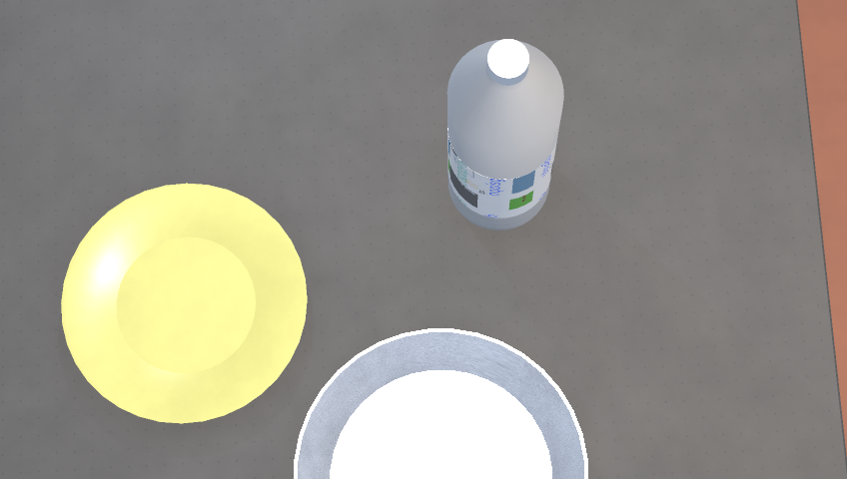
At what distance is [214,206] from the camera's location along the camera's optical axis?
1.666 meters

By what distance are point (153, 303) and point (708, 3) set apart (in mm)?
556

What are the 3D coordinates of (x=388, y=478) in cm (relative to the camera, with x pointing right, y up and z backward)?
(-3.0, -19.9, -161.3)

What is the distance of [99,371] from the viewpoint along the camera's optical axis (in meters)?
1.630

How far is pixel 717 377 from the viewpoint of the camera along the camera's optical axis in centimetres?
163.5

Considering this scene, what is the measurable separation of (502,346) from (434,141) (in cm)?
20.5

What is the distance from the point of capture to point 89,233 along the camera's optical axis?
165.9 cm

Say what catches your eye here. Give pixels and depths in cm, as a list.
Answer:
- bottle [502, 133]: 143.3 cm

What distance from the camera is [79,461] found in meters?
1.625

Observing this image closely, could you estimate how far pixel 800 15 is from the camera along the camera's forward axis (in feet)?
8.366

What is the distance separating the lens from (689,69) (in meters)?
1.705

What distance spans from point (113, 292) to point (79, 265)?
1.45 inches

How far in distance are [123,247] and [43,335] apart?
0.331 feet

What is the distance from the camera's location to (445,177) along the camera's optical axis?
66.27 inches

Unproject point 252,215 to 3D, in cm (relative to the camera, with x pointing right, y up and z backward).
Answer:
(-14.7, 2.1, -166.2)
